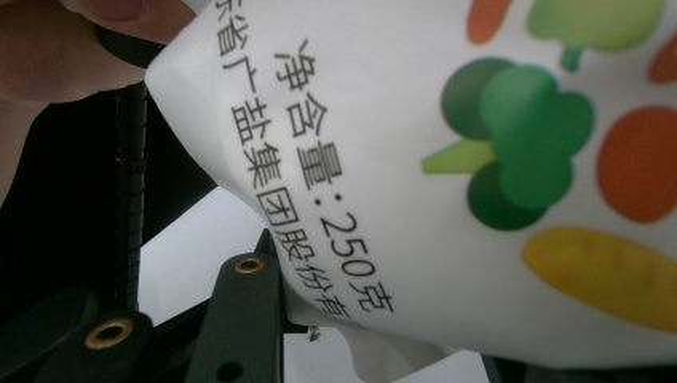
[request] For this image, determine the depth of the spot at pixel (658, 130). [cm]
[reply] around 3.9 centimeters
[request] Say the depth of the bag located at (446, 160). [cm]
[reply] around 4.9 centimeters
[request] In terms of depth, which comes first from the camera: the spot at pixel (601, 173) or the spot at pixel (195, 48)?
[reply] the spot at pixel (601, 173)
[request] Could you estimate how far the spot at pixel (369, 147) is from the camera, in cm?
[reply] around 5.2 centimeters
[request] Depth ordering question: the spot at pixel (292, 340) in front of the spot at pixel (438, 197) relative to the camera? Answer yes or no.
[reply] no
